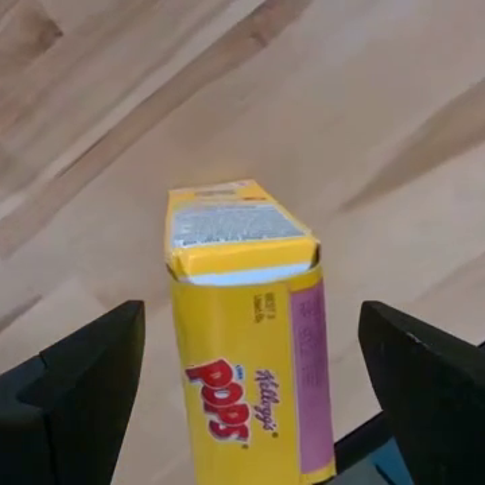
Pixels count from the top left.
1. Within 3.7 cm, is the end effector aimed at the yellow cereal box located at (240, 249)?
Yes
